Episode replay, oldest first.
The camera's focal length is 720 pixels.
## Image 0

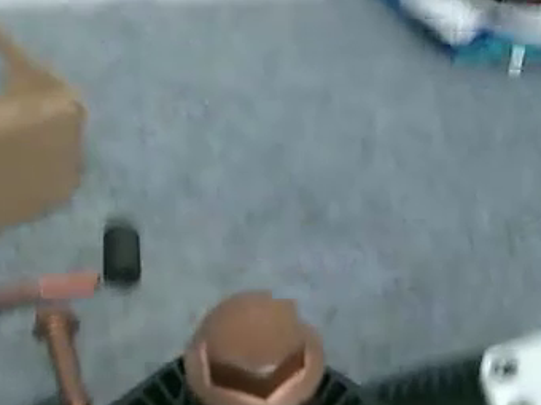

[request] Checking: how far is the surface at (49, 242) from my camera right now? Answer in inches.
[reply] 14.5 in
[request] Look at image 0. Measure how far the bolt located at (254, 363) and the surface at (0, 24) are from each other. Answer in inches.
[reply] 18.5 in
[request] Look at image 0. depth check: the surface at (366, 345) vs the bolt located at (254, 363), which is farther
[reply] the surface at (366, 345)
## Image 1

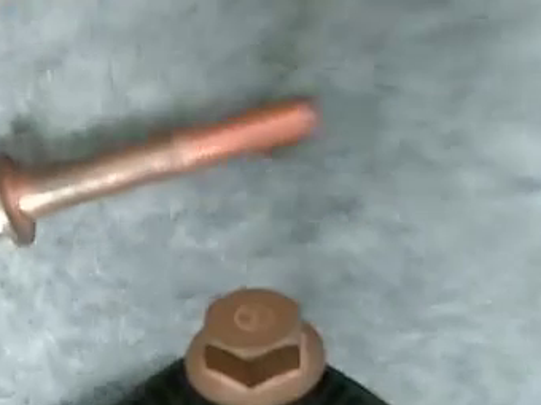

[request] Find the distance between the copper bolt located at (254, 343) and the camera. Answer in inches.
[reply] 4.1 in
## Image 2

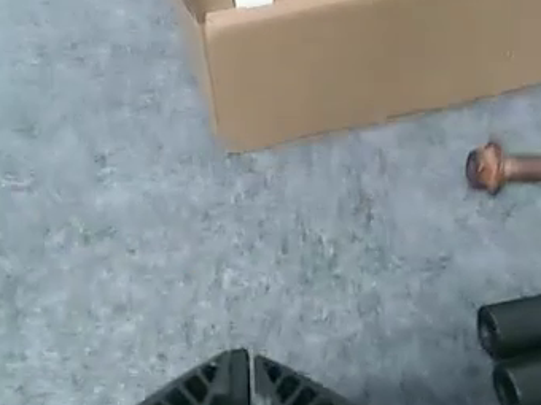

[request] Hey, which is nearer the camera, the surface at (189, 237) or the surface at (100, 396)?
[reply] the surface at (100, 396)
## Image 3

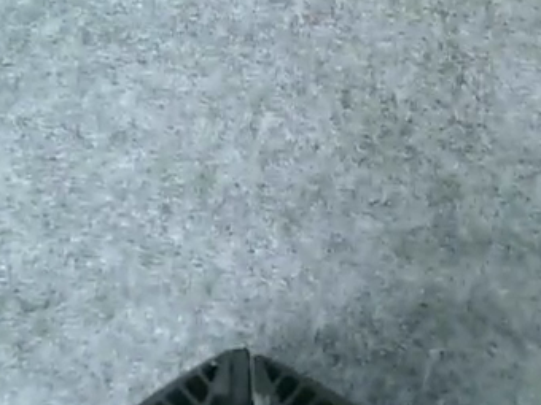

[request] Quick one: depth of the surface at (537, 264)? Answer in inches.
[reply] 7.3 in
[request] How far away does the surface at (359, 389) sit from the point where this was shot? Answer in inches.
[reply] 6.6 in
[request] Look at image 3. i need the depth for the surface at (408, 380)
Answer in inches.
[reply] 6.6 in
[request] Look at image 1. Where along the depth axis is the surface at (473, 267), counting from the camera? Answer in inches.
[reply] 6.8 in
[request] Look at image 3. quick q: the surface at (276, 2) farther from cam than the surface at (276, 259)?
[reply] yes
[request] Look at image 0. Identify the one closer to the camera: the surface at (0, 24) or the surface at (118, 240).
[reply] the surface at (118, 240)
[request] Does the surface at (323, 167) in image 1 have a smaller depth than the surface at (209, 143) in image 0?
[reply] yes
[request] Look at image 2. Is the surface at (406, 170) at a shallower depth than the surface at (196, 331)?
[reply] no
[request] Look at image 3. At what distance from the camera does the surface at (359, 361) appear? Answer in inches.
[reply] 6.7 in
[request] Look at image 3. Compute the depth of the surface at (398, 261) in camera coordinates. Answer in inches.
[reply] 7.2 in
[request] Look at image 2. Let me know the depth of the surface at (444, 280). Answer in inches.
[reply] 10.0 in
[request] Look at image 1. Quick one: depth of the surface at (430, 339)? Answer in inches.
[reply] 7.0 in
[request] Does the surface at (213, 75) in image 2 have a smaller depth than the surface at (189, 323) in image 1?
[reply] no
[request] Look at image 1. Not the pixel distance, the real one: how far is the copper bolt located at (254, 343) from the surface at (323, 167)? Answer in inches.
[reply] 2.8 in
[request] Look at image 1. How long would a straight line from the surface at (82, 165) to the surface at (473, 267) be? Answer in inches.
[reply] 3.7 in
